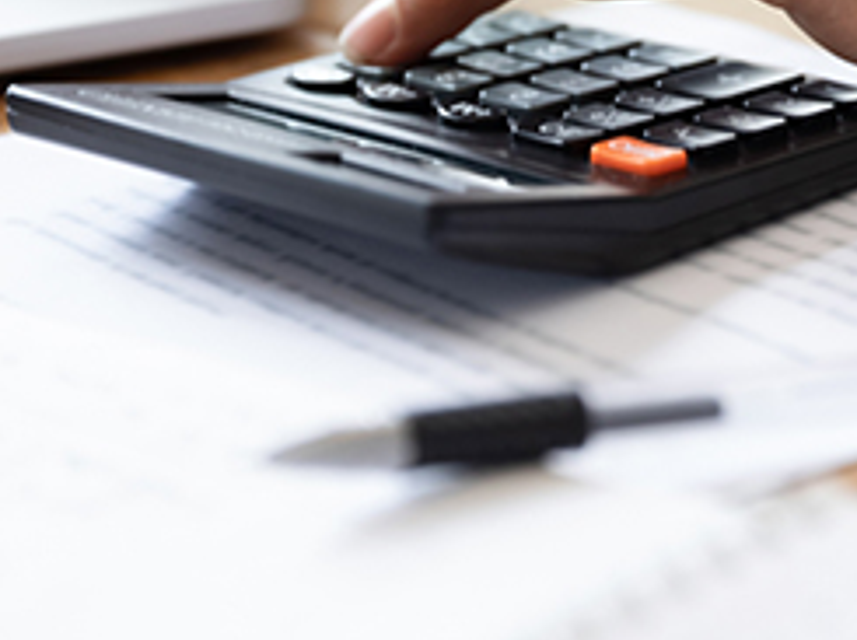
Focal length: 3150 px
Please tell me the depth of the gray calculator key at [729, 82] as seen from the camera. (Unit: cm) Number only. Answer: 52.4
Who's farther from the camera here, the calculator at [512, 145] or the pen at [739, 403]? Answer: calculator
